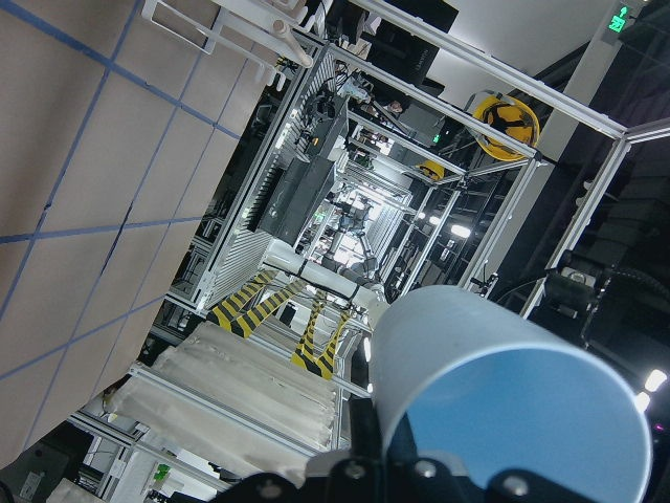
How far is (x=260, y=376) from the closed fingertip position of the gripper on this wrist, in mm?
2695

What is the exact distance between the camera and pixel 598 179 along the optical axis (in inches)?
47.20

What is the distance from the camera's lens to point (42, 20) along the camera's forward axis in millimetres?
462

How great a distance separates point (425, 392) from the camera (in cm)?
20.6

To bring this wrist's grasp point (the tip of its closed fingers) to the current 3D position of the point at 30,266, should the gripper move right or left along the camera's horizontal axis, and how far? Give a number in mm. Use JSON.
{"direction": "left", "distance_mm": 427}

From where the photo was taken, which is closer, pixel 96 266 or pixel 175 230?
pixel 96 266

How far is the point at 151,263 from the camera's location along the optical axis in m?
1.11

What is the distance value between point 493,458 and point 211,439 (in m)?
2.36

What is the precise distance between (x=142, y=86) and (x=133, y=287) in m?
0.52

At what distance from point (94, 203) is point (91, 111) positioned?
170 mm

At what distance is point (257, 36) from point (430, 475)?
829 mm

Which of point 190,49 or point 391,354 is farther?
point 190,49

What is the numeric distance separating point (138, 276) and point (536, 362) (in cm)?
102.7

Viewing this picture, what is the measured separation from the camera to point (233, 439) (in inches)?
89.90

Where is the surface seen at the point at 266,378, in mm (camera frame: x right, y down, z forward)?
(-412, 721, 2730)

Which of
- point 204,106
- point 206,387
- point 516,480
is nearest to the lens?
point 516,480

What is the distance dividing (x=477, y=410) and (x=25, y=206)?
58.8cm

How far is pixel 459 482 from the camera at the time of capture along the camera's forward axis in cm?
10.8

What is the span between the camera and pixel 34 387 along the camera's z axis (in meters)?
0.84

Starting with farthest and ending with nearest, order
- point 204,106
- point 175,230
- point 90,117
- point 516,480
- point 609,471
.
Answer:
1. point 175,230
2. point 204,106
3. point 90,117
4. point 609,471
5. point 516,480

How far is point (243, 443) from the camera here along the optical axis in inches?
89.58

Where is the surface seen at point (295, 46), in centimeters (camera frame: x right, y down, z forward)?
(-6.2, -28.8, 68.4)

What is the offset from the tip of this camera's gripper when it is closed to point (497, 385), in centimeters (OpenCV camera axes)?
(5.1, -0.5, 3.1)

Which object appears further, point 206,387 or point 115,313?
point 206,387

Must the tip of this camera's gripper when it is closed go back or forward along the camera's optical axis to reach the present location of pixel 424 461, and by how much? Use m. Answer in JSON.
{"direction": "back", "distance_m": 0.049}

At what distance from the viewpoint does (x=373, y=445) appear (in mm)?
122

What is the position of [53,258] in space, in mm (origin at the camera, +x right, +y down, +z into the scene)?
(-411, 11, 695)
